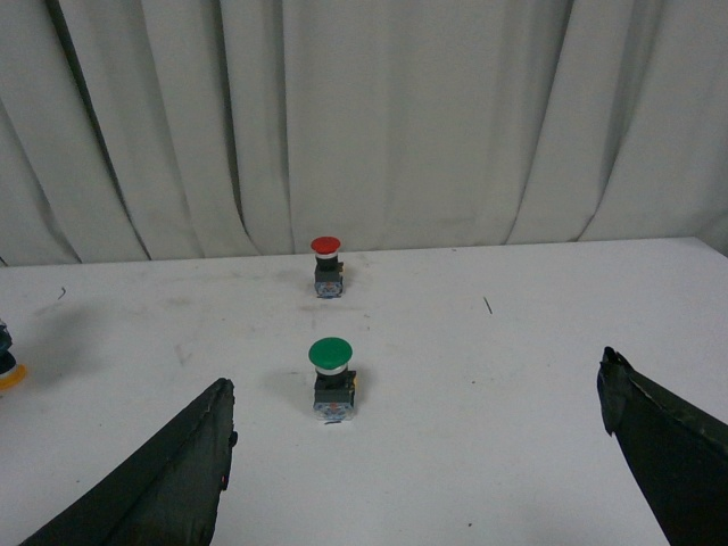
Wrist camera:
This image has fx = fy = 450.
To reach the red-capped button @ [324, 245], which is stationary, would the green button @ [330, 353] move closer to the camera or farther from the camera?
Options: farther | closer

farther

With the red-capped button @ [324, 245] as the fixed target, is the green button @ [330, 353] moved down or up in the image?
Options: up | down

up

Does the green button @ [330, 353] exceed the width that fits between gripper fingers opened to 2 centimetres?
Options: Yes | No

Yes

